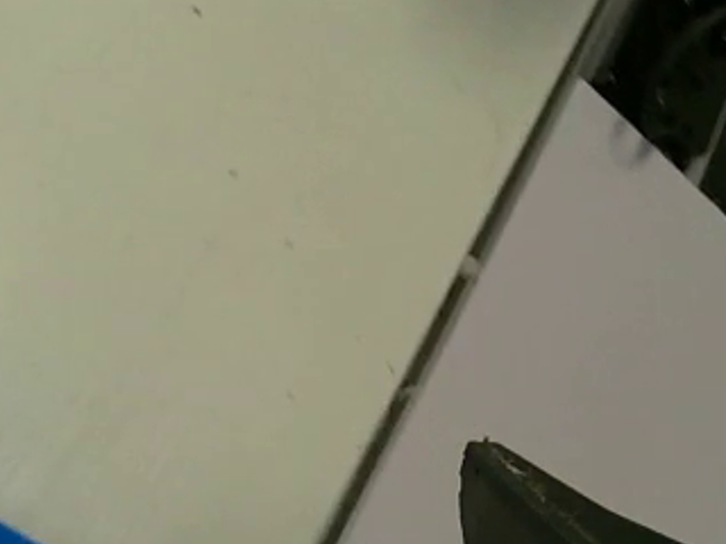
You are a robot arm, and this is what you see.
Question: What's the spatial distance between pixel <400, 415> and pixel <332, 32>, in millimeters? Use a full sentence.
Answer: The distance separating pixel <400, 415> and pixel <332, 32> is roughly 166 mm.

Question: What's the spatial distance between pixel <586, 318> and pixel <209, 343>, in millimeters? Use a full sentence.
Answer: The distance separating pixel <586, 318> and pixel <209, 343> is roughly 182 mm.

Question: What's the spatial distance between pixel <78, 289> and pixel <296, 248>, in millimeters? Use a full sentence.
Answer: The distance separating pixel <78, 289> and pixel <296, 248> is roughly 89 mm.

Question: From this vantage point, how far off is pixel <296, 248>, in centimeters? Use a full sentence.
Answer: Seen from the camera, pixel <296, 248> lies at a depth of 35.2 cm.

